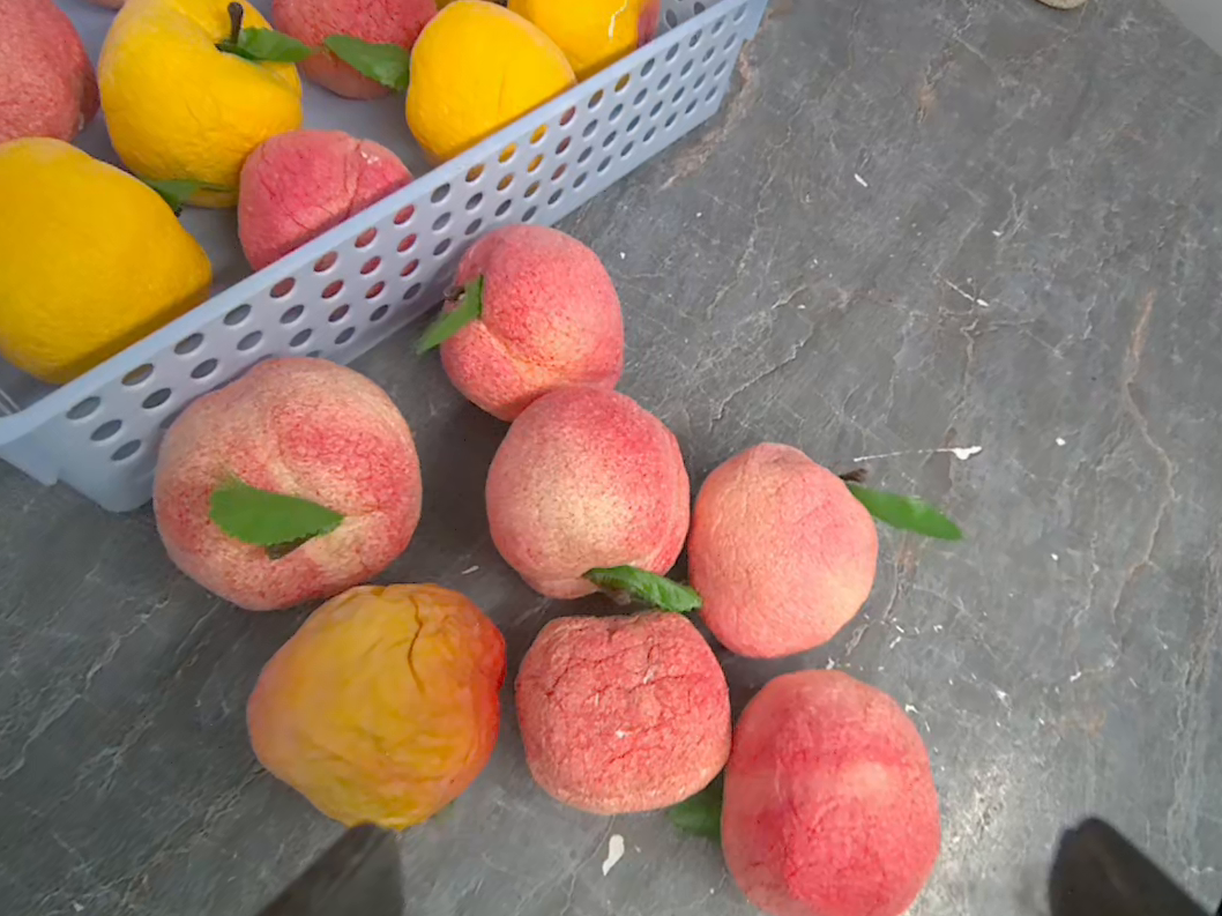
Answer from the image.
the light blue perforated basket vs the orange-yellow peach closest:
the orange-yellow peach
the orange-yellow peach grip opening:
0.064m
